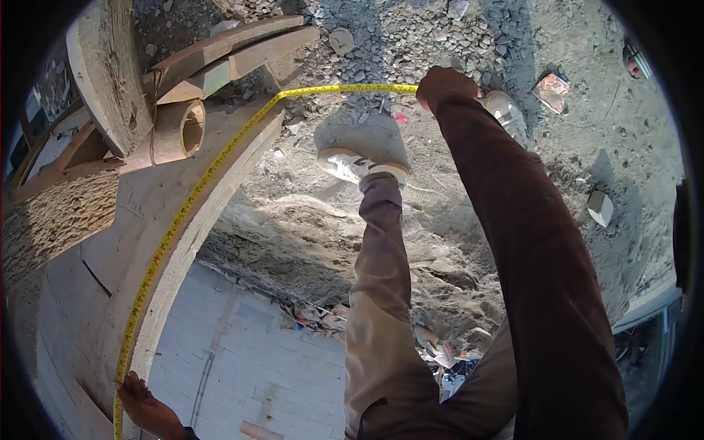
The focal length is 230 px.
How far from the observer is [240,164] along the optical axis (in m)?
0.490

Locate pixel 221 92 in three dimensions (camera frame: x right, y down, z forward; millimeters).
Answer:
(-398, -458, 524)

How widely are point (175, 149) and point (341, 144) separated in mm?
559

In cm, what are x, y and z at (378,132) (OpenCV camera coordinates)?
(9.2, -30.5, 61.0)

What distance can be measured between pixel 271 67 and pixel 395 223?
57.2 centimetres

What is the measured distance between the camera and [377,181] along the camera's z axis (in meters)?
0.570

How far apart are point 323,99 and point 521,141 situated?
1.773ft

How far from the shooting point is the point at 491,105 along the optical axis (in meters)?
0.385

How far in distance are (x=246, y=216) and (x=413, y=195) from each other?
87.6 centimetres

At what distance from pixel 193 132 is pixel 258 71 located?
0.508 metres

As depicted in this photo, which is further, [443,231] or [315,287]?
[315,287]

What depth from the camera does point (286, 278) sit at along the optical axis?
68.06 inches

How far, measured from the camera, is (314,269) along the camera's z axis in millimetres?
1683

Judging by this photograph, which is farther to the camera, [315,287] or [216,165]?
[315,287]

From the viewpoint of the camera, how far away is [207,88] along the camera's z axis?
0.193 m

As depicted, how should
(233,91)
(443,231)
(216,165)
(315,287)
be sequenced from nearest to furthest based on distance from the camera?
(216,165), (233,91), (443,231), (315,287)

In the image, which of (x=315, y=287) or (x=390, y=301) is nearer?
(x=390, y=301)

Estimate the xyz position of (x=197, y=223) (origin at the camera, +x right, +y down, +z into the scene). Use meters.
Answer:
(-0.315, -0.027, 0.401)

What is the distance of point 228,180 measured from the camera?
0.463 meters

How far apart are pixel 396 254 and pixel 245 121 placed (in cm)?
54.4

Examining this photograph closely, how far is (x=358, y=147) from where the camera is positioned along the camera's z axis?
65.6cm

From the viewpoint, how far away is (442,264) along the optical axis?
90.2 cm

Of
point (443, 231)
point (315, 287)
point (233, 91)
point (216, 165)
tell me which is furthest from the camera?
point (315, 287)
